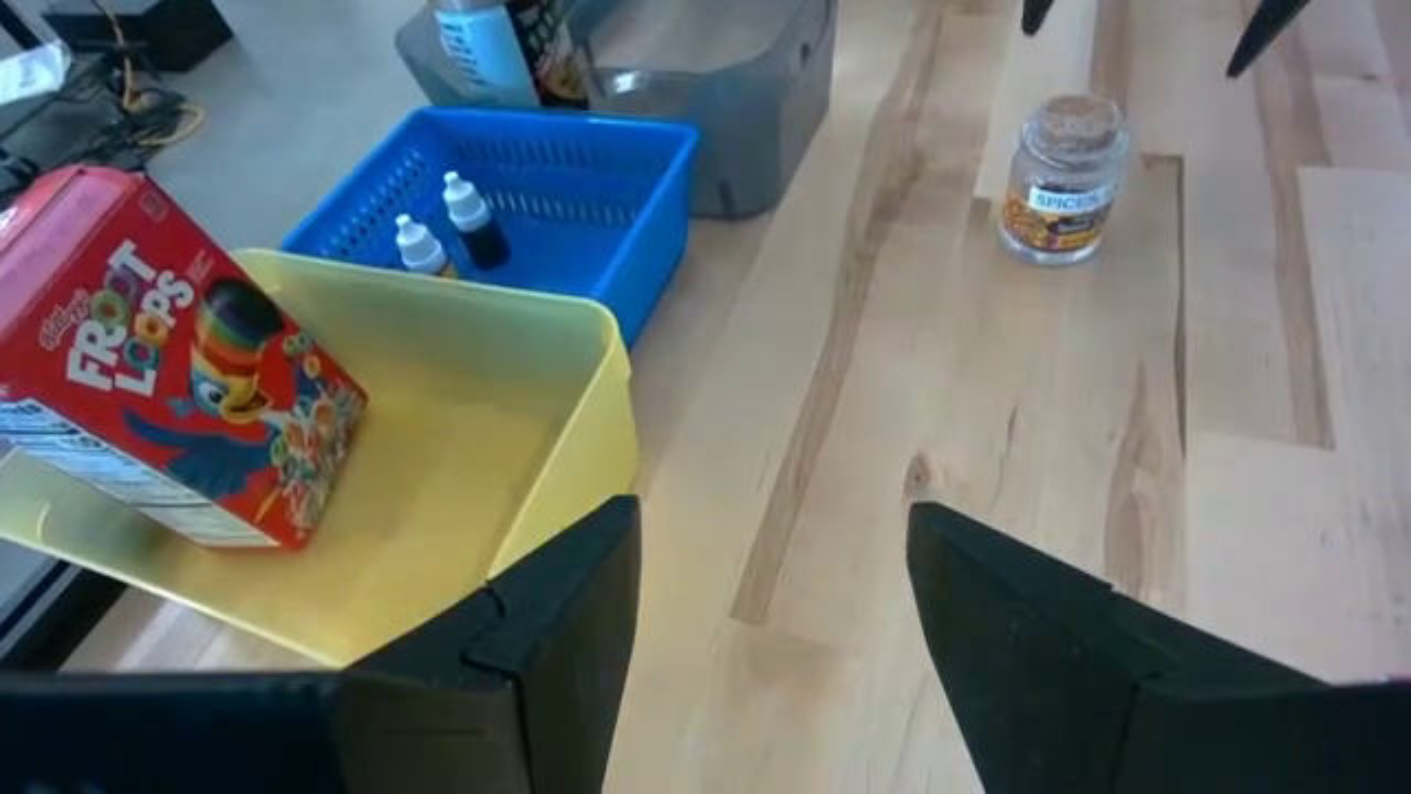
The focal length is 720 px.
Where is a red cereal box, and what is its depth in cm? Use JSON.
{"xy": [166, 365], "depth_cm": 21.7}
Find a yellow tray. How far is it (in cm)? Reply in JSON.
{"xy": [422, 473], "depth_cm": 28.4}
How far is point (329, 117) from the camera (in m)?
2.230
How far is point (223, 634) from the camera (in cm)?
25.7
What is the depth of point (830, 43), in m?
0.357
